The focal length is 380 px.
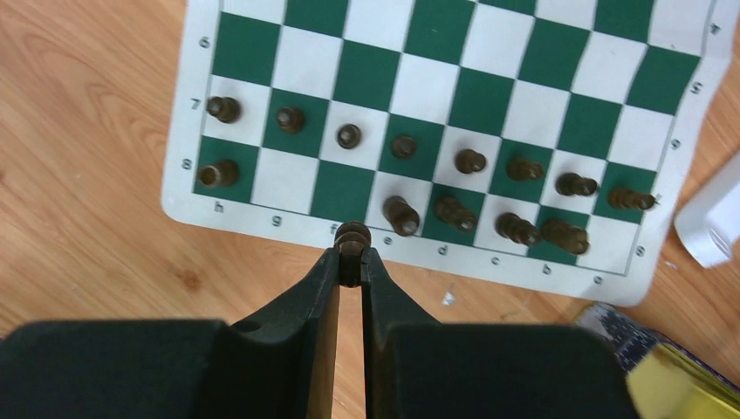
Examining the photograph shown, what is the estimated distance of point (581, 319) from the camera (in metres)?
0.259

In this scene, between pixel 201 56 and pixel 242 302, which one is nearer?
pixel 201 56

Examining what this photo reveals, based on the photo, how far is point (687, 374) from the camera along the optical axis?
0.903 feet

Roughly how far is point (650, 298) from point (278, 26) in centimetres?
31.1

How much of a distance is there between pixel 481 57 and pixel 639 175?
13.3 cm

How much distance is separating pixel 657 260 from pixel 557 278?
7.4cm

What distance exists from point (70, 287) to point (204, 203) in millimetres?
107

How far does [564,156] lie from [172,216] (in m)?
0.256

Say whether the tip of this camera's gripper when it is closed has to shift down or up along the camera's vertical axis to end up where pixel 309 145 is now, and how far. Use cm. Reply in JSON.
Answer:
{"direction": "up", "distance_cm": 5.8}

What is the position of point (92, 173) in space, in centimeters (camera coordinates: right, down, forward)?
(-17.1, -2.1, 23.3)

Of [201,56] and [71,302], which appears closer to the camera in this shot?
[201,56]

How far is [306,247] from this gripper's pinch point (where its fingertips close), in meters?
0.103

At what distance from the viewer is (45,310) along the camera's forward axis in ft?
0.804

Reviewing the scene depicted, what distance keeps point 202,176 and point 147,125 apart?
60 millimetres

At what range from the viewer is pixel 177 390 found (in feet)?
0.098

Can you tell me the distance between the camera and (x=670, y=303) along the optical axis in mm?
266

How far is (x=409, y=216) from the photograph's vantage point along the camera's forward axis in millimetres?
195

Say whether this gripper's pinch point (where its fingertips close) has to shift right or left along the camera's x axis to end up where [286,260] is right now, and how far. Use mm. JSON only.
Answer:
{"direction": "left", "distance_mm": 47}

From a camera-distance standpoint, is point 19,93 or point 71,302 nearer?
point 19,93

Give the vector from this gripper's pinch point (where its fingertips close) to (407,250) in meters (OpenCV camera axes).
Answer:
(0.033, 0.010, 0.100)

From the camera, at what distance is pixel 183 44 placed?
222 millimetres

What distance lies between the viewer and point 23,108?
22.5 cm

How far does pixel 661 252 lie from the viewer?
26.0cm

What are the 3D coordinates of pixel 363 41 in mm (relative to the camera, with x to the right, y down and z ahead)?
(-2, -100, 226)

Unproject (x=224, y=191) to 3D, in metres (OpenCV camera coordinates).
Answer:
(-0.090, -0.010, 0.237)
